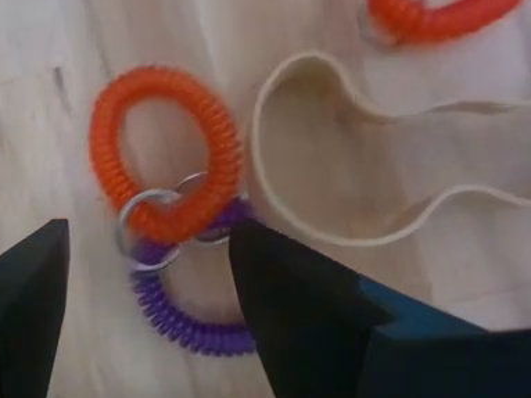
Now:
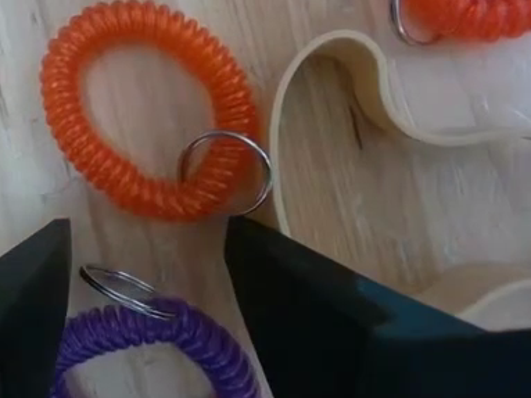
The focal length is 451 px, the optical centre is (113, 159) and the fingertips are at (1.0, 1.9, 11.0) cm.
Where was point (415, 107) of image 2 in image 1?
[385, 94]
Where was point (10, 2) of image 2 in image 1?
[71, 25]
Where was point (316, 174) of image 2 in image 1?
[309, 147]
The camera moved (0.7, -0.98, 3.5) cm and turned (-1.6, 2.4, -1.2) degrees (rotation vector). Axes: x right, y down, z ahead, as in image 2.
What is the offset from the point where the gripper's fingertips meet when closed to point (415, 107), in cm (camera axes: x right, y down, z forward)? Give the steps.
Match in image 1: (385, 94)
Lens distortion: small
Without the rotation = (385, 94) rotated by (1.6, -2.4, 1.2) degrees = (362, 88)
Shift in x = 362 - 415 = -53 px
Pixels from centre = 362 - 113 = 249 px
Depth = (focal length × move right - pixels from centre × move ahead) / shift = (451 × 0.7 - 249 × 3.5) / (-53) = (315.7 - 871.5) / (-53) = -555.8 / (-53) = 10.5 cm
Right of the camera = (x - centre x) × depth / focal length = (415 - 113) × 10.5 / 451 = 7.0 cm
Down from the camera = (y - centre y) × depth / focal length = (107 - 159) × 10.5 / 451 = -1.2 cm
From the fingertips = (right, down, depth) - fingertips = (7.0, -1.2, 10.5) - (1.0, 1.9, 11.0) = (6.0, -3.1, -0.5) cm
Between the fingers? no
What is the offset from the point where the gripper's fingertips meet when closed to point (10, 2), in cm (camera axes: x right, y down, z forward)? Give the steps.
Match in image 1: (71, 25)
Lens distortion: small
Without the rotation = (71, 25) rotated by (1.6, -2.4, 1.2) degrees = (54, 9)
Shift in x = 54 - 10 = 44 px
Pixels from centre = 54 - 113 = -59 px
Depth = (focal length × move right - pixels from centre × move ahead) / shift = (451 × 0.7 - (-59) × 3.5) / 44 = (315.7 - (-206.5)) / 44 = 522.2 / 44 = 11.9 cm
Right of the camera = (x - centre x) × depth / focal length = (10 - 113) × 11.9 / 451 = -2.7 cm
Down from the camera = (y - centre y) × depth / focal length = (2 - 159) × 11.9 / 451 = -4.1 cm
From the fingertips = (right, down, depth) - fingertips = (-2.7, -4.1, 11.9) - (1.0, 1.9, 11.0) = (-3.7, -6.0, 0.9) cm
Between the fingers? no
